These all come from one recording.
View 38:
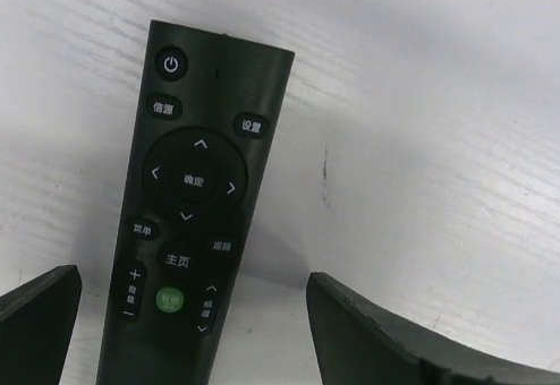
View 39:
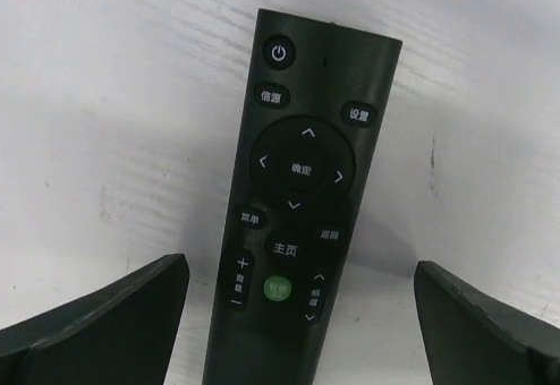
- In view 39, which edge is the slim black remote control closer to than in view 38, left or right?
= right
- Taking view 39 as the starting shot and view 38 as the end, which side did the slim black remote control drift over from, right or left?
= right
